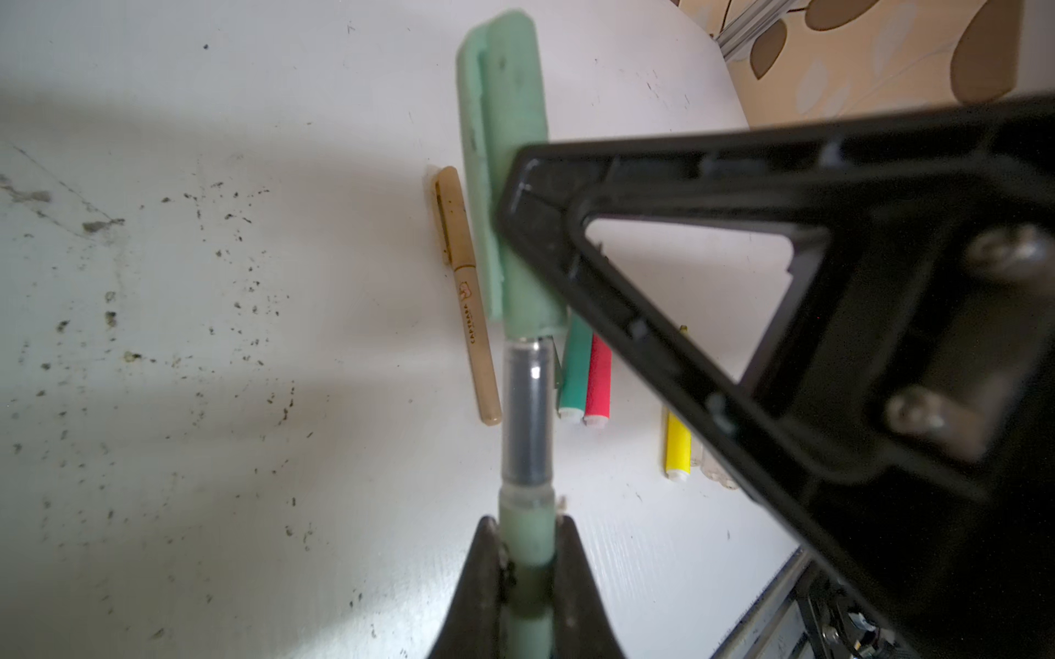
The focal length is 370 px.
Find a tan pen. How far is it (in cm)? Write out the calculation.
Pixel: (459, 255)
Endpoints: (443, 168), (490, 425)
Size in the image = sqrt((490 - 443)**2 + (425 - 168)**2) = 261 px
Physical size ~ 13.4 cm
Distance = focal length * physical size / size in the image = 370 * 13.4 / 261 = 19.0 cm
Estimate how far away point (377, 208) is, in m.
0.187
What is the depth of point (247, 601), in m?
0.122
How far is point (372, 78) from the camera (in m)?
0.207
